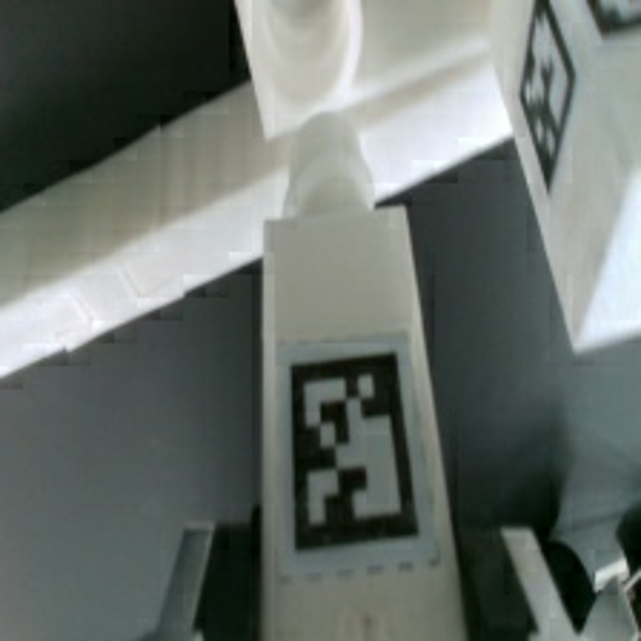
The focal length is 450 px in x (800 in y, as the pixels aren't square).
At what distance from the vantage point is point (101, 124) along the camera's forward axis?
174 millimetres

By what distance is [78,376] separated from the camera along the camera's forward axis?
0.25m

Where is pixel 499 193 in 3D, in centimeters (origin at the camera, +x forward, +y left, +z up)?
(22.2, -8.5, 3.4)

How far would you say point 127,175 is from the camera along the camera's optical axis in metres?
0.17

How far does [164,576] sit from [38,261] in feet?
0.89

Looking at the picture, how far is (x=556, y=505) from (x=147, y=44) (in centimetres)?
43.7

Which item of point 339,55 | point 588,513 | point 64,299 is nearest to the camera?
point 339,55

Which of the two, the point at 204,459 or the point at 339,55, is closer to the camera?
the point at 339,55

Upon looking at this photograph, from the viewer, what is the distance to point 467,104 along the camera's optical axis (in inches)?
6.14

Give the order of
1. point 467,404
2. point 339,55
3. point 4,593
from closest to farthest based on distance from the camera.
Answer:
1. point 339,55
2. point 467,404
3. point 4,593

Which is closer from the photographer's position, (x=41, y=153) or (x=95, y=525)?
(x=41, y=153)

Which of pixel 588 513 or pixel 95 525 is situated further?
pixel 588 513

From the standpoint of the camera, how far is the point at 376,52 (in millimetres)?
148

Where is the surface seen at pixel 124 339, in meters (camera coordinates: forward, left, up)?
(0.237, 0.105, -0.007)

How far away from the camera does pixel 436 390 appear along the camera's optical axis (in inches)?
11.99

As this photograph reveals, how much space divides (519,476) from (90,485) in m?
0.34

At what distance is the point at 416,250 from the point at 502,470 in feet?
0.68

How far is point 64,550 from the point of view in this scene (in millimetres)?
348

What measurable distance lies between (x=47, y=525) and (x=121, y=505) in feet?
0.17

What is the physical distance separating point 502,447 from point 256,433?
19.9 cm

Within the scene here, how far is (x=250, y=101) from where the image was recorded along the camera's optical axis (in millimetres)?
167

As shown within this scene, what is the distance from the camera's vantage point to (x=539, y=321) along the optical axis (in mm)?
282

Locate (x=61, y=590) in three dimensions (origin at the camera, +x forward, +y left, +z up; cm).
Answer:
(38.3, 22.3, -13.1)
